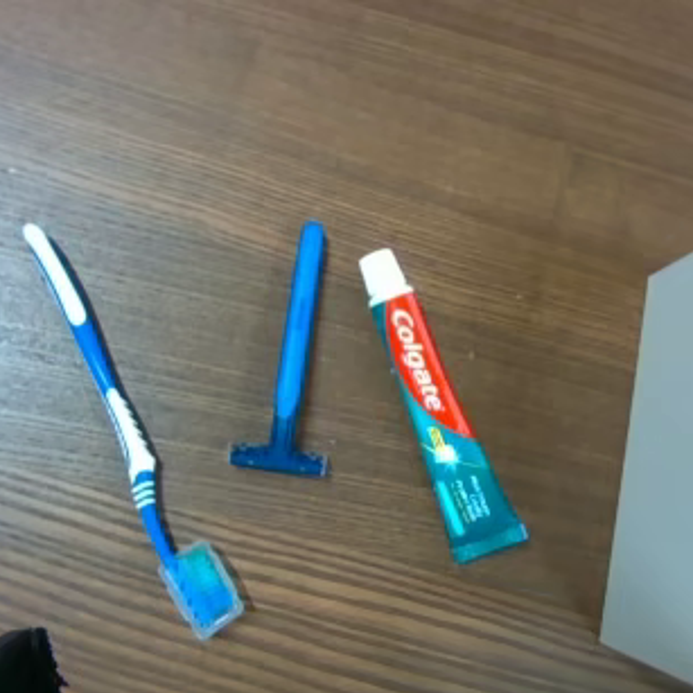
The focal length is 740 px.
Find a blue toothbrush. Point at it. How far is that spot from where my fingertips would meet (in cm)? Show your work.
Where the fingertips would meet: pixel (401, 667), depth: about 9.5 cm
Blue toothbrush: pixel (127, 452), depth: about 30.5 cm
Ahead = object depth - fingertip depth = 30.5 - 9.5 = 21.0 cm
Right of the fingertips: about -11.6 cm
Down from the fingertips: about -1.5 cm
Straight-line distance = sqrt(ahead^2 + right^2 + down^2) = sqrt(21.0^2 + (-11.6)^2 + (-1.5)^2) = 24.0 cm
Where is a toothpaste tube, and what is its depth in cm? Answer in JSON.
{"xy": [439, 407], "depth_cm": 32.3}
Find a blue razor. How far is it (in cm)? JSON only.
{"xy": [296, 351], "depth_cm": 32.3}
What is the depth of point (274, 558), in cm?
32.1
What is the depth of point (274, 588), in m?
0.320
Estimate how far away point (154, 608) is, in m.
0.309
